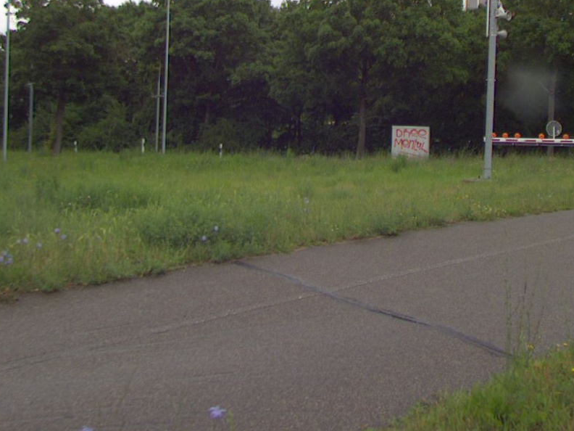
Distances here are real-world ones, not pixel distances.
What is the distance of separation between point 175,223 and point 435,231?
339 centimetres

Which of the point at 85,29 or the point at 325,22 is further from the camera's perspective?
the point at 325,22

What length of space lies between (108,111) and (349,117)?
2059 cm

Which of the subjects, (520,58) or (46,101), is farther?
(46,101)

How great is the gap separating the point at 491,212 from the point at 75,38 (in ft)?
91.6

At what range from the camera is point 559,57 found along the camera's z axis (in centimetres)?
4141

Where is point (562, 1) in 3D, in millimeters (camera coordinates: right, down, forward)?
(15203, -11363, 39296)

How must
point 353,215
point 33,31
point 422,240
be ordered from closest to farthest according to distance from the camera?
point 422,240, point 353,215, point 33,31

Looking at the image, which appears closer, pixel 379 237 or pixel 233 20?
pixel 379 237

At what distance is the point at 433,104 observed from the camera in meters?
49.4

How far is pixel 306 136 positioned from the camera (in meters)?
55.2

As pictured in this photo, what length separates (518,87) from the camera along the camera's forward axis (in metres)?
46.0

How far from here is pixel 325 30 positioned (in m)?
38.8

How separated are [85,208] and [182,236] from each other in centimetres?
163

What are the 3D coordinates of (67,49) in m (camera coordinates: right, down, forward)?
(-10.18, -7.32, 32.32)

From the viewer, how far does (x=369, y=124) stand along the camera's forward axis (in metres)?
52.6

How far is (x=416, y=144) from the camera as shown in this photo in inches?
1633

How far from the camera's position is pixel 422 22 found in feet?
126

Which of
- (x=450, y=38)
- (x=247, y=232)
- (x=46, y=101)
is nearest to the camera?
(x=247, y=232)

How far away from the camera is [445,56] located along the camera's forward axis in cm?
3889

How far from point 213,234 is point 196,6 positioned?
42.0m

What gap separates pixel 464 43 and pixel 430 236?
33896 mm

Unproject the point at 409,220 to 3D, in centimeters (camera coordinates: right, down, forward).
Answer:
(155, 6, 932)
